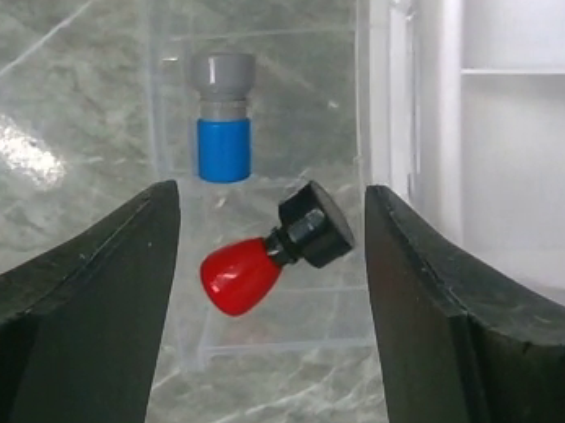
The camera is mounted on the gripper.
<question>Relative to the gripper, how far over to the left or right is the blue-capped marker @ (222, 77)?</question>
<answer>left 2.9cm</answer>
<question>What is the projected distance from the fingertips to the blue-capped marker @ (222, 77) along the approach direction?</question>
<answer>approximately 13.4cm</answer>
